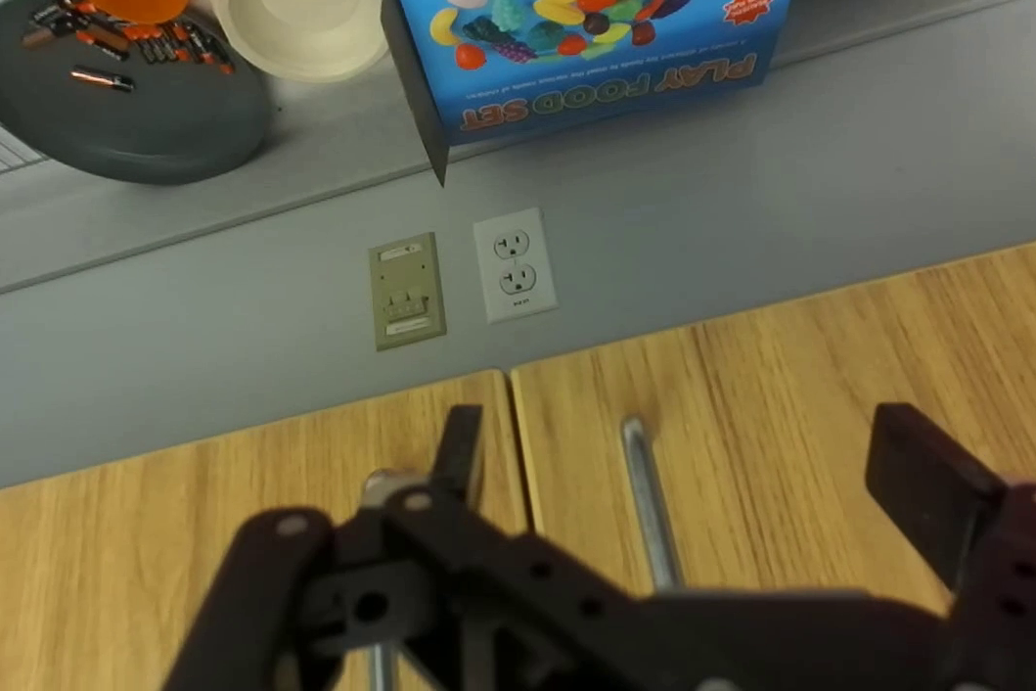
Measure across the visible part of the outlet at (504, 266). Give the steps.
Actual size ~ 6.6 cm
Edges: (479, 271), (548, 259)
Size in the image = sqrt((548 - 479)**2 + (271 - 259)**2) = 70 px
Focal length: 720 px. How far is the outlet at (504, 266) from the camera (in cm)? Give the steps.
Depth = focal length * actual size / size in the image = 720 * 6.6 / 70 = 67.9 cm
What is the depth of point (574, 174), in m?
0.692
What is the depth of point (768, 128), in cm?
66.0
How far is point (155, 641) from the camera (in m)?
0.238
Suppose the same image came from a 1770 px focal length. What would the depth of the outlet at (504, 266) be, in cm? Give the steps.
Depth = focal length * actual size / size in the image = 1770 * 6.6 / 70 = 166.9 cm
